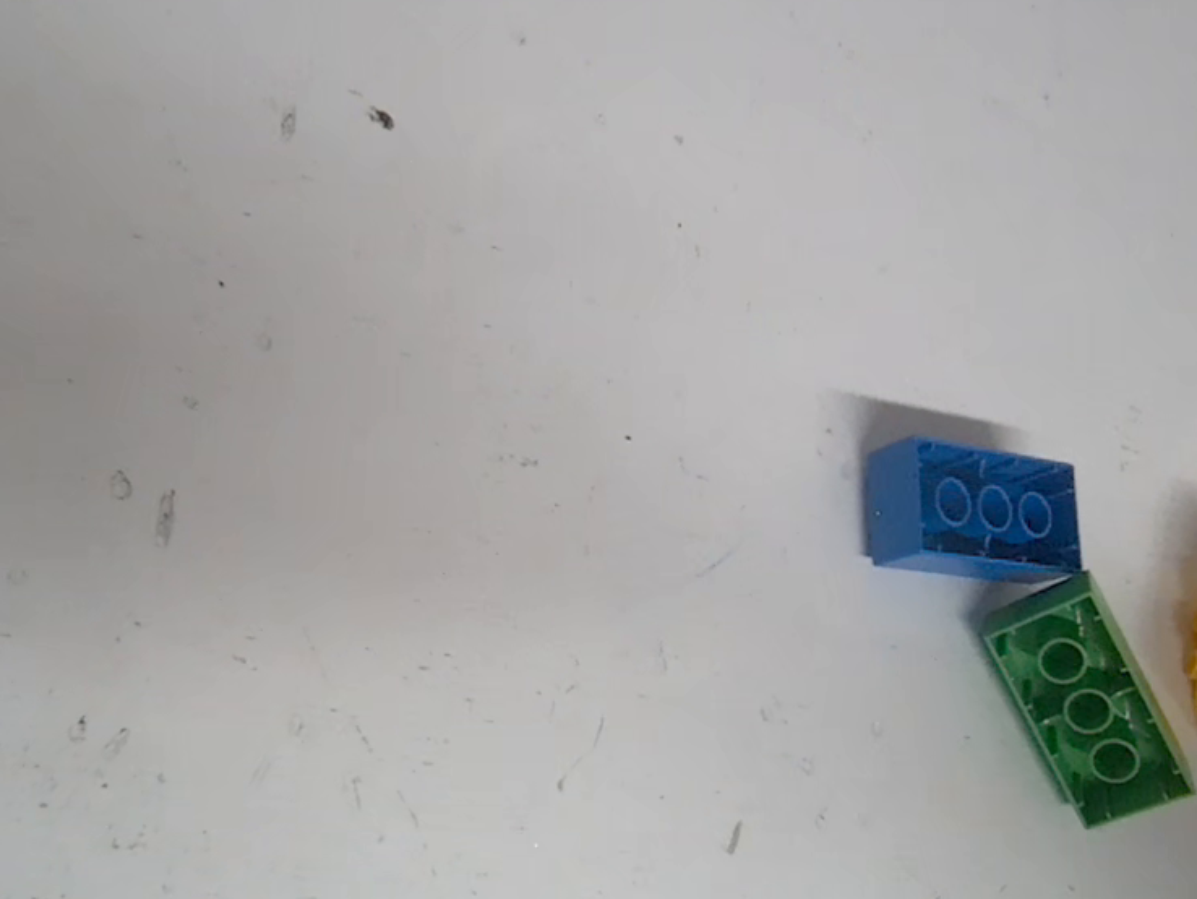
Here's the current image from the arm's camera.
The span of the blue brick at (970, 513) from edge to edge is 36mm.
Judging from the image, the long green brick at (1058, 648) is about 69mm long.
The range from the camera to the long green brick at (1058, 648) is 322mm.
